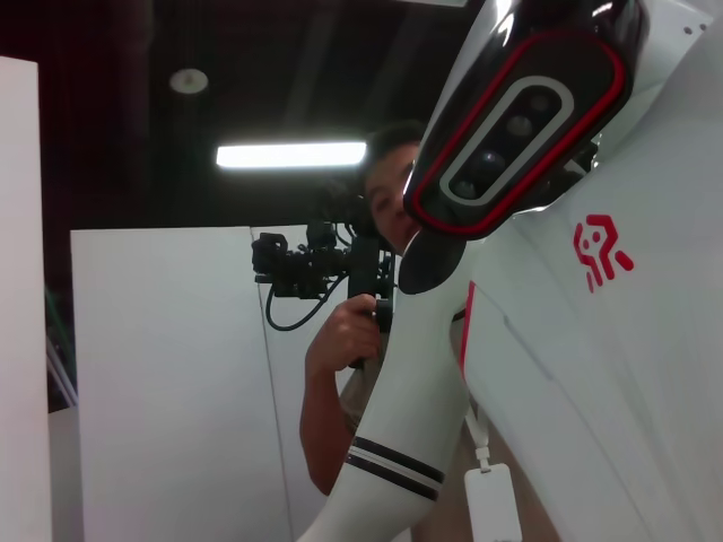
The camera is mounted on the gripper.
Prompt: Guess how far the spot at pixel (604,63) is from the lens. Use a full sentence.
Response: Along the camera's viewing axis, the spot at pixel (604,63) is 0.28 metres out.

Prompt: Tell me how far into the scene the spot at pixel (147,324) sits, measured from the camera. Use a full sentence.
Response: From the viewpoint of this photo, the spot at pixel (147,324) is 1.40 metres away.

Prompt: Depth of the spot at pixel (258,129) from the viewer? Use a full sentence.
Response: By my estimate, the spot at pixel (258,129) is 4.07 metres from the camera.

Prompt: Of the spot at pixel (470,207) and the spot at pixel (177,521), which one is farther from the camera? Use a full sentence.
Response: Between the spot at pixel (470,207) and the spot at pixel (177,521), the one that lies farther from the camera is the spot at pixel (177,521).

